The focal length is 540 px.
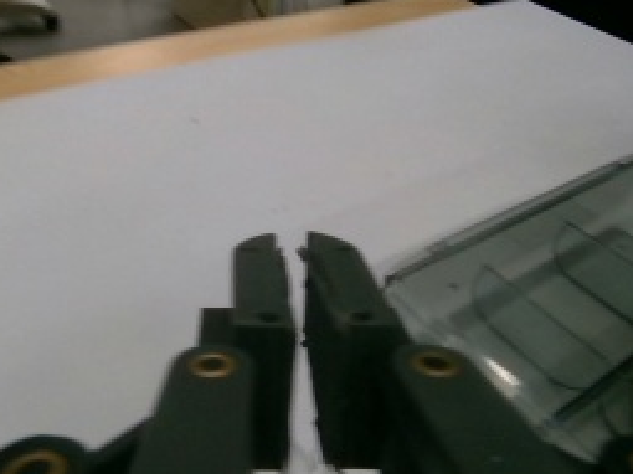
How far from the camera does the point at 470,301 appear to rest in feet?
0.82

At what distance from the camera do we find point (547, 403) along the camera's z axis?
0.716 ft

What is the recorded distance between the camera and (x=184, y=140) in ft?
1.04

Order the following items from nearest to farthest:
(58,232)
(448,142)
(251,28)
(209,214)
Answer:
(58,232) → (209,214) → (448,142) → (251,28)

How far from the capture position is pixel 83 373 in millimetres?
189

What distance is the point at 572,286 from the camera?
27.2cm

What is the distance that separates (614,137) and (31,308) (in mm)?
380

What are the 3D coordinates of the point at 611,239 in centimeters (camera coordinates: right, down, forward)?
(15.1, 0.2, 30.5)

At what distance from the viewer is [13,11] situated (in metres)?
1.66

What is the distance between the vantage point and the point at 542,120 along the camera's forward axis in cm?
40.0

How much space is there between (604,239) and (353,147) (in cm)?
14.2

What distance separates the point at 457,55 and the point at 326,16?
155 mm

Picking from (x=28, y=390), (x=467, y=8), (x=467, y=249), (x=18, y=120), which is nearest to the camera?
(x=28, y=390)

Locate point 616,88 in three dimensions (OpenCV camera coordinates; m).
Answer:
(0.231, -0.116, 0.459)

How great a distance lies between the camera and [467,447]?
56 millimetres

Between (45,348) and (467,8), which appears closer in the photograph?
(45,348)

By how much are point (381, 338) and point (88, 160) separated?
0.26 m

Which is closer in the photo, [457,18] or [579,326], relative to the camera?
[579,326]

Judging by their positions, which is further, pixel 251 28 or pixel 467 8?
pixel 467 8

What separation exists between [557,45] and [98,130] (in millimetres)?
411

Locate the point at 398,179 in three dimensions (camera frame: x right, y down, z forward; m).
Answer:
(0.045, -0.032, 0.318)

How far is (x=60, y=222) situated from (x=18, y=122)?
3.95 inches

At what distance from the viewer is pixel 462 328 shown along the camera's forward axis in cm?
24.0
